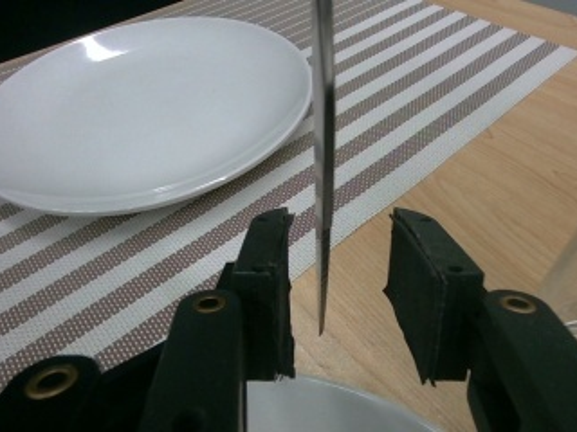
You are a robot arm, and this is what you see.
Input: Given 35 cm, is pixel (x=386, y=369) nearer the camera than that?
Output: Yes.
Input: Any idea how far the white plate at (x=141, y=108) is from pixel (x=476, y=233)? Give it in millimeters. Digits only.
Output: 212
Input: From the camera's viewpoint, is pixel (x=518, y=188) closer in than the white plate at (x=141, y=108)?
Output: Yes.
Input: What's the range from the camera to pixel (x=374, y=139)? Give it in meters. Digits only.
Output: 0.226
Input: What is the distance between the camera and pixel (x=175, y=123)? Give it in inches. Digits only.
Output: 9.5
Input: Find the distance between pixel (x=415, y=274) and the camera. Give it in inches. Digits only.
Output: 3.3
